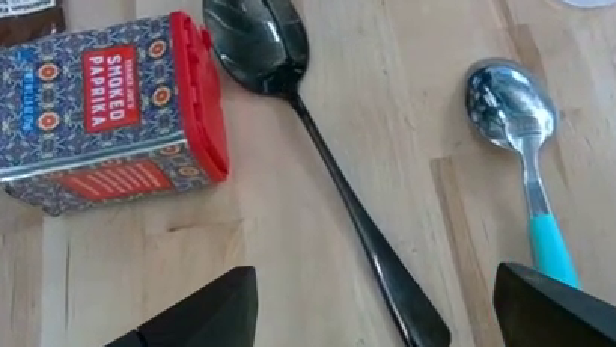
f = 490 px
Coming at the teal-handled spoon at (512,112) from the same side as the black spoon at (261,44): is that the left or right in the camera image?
left
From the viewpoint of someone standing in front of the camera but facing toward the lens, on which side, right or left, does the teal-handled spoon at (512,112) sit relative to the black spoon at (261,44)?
left
